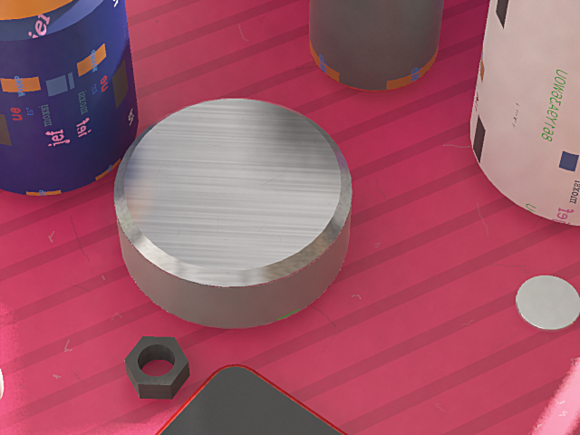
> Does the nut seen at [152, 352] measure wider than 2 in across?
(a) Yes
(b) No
b
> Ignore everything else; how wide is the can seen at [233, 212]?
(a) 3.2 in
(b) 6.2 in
a
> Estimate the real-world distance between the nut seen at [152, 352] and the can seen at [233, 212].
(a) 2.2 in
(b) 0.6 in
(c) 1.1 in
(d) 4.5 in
a
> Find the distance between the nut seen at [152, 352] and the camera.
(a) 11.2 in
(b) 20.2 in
b
